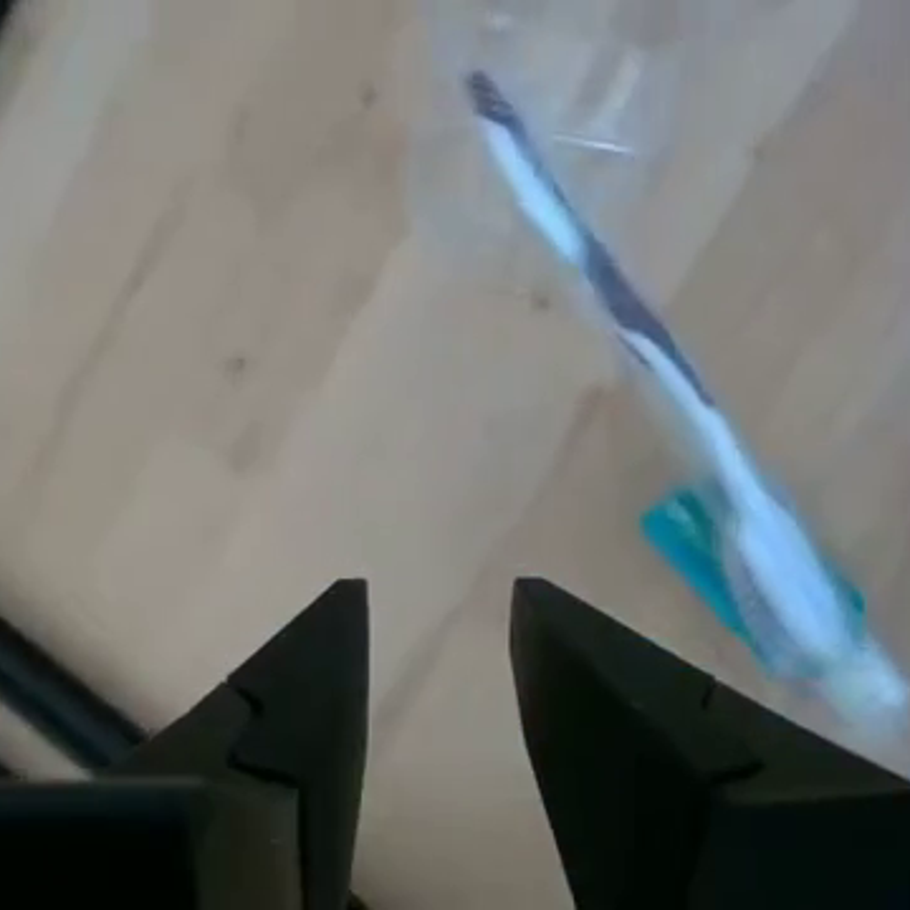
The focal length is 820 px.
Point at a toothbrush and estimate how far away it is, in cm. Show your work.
Pixel: (787, 570)
Edges: (465, 81), (875, 707)
Apparent size = √((875 - 465)² + (707 - 81)²) = 748 px
Real size ≈ 25.3 cm
Distance from the camera = focal length × real size / apparent size = 820 × 25.3 / 748 = 27.7 cm
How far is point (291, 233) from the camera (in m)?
0.315
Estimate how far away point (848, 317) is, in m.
0.262
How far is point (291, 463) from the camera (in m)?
0.315
